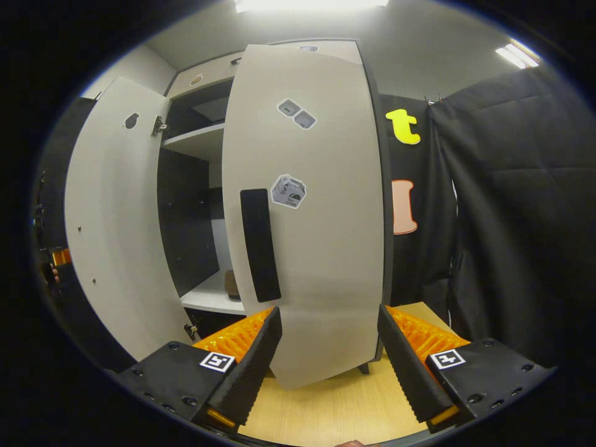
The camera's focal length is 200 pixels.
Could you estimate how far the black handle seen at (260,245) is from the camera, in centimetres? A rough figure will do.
25 centimetres.
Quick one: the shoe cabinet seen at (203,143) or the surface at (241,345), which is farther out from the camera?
The shoe cabinet seen at (203,143).
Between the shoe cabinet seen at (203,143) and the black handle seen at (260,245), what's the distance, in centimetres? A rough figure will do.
41 centimetres.
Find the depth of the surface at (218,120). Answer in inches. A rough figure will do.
23 inches.
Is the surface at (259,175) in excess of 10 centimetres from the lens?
Yes.
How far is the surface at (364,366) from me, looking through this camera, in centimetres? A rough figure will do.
39 centimetres.
